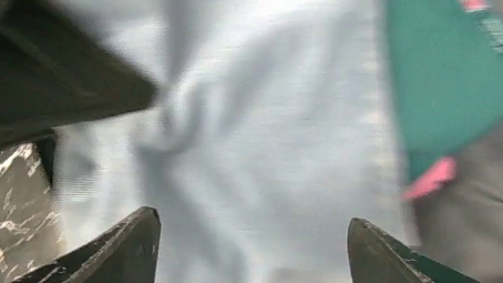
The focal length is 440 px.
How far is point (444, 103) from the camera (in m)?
0.29
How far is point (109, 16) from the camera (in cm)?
21.9
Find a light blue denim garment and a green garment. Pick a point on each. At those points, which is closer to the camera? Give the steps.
Light blue denim garment: at (247, 9), depth ~ 25.7 cm
Green garment: at (454, 87), depth ~ 28.5 cm
Depths: 25.7 < 28.5
Closer: light blue denim garment
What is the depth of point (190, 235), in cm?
24.9
